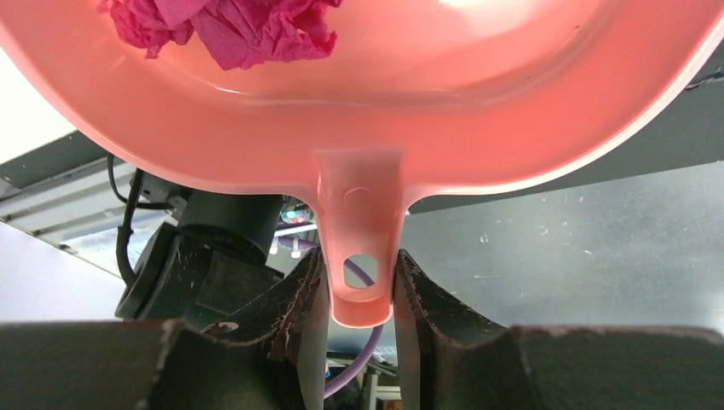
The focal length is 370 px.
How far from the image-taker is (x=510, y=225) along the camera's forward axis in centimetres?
29.9

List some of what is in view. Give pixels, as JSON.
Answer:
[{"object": "dustpan", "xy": [444, 120]}, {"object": "magenta scrap", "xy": [226, 26]}]

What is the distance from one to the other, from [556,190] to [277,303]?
0.235 meters

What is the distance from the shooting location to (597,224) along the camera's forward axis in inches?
11.29

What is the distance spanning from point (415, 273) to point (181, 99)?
0.080m

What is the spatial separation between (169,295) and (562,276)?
337 mm

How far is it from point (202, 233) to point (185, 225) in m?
0.013

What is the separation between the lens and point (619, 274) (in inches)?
13.55

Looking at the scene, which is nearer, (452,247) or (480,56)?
(480,56)

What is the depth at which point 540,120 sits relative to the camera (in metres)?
0.094

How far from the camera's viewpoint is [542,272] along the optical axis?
35.4 cm

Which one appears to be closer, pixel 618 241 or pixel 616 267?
pixel 618 241

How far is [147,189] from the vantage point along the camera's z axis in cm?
28.6

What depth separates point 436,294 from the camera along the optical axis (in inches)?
3.70

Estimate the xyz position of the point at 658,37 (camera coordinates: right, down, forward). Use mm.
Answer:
(62, -37, 78)

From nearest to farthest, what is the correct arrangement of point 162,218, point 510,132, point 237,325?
point 237,325
point 510,132
point 162,218

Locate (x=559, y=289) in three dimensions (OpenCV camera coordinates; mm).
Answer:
(198, 82, 379)

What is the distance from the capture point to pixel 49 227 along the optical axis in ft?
1.240
